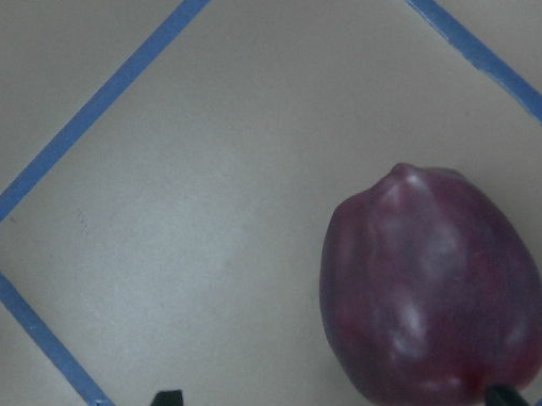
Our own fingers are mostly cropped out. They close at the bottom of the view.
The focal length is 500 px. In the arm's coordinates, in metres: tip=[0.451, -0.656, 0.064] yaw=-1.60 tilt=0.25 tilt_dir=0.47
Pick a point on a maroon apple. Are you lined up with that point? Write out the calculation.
Maroon apple: at (432, 302)
Where the gripper would land: (339, 365)
Gap right in the picture ≈ 0.035 m
Gap up in the picture ≈ 0.031 m
Picture right, in the arm's axes = (cos(yaw), sin(yaw)) = (cos(-1.60), sin(-1.60)) = (-0.029, -1.000)
Picture up, in the arm's axes = (-sin(yaw), cos(yaw)) = (1.000, -0.029)
Move = gap right × picture right + gap up × picture up = 0.035 × (-0.029, -1.000) + 0.031 × (1.000, -0.029) = (0.030, -0.036) m
Goal = tip + move = (0.451, -0.656) + (0.030, -0.036) = (0.481, -0.692) m
Distance to move = √(0.030² + (-0.036)²) = 0.047 m
Lined up (within 0.02 m)? 0.047 ≥ 0.02, so no
